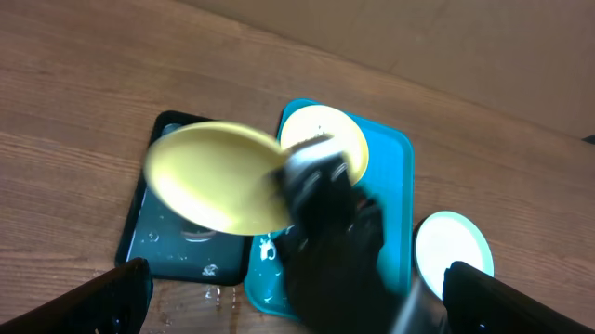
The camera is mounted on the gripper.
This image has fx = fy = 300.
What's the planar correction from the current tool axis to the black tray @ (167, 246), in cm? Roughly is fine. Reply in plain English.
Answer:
It's 21 cm left and 24 cm down.
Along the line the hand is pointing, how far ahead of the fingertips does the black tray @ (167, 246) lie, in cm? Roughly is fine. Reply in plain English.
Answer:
About 30 cm, forward only.
